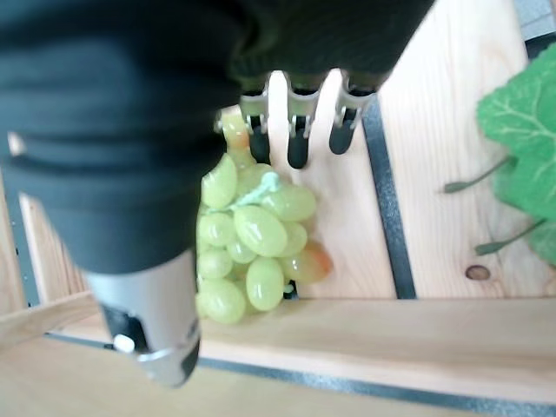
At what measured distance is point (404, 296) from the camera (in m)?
0.176

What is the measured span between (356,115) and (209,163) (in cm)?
10.7

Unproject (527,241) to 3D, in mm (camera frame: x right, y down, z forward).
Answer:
(137, 10, 142)

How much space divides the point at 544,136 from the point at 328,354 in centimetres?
13.7

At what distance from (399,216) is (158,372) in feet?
0.510

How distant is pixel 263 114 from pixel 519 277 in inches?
6.45

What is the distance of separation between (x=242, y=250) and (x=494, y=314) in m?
0.133

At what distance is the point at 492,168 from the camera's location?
14.5cm

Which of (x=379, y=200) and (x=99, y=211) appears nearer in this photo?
(x=99, y=211)

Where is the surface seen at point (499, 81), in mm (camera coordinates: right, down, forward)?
(118, -71, 137)

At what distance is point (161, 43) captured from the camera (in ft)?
0.133

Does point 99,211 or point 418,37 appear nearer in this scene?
point 99,211

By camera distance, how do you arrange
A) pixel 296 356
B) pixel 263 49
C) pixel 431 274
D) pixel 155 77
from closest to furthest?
pixel 155 77 < pixel 263 49 < pixel 296 356 < pixel 431 274

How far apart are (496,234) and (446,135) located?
0.197 feet

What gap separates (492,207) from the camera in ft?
0.484

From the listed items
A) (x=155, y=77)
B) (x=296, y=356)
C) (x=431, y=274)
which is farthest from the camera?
(x=431, y=274)

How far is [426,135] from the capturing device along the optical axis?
0.515 feet

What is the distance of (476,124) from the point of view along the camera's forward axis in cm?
14.4

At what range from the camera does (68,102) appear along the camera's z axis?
0.133 feet

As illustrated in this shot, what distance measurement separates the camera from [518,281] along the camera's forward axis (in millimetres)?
147

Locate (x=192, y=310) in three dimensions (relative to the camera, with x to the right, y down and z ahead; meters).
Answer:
(-0.019, 0.023, 0.071)

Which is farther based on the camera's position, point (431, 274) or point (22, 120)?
point (431, 274)

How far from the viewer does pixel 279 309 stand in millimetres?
184
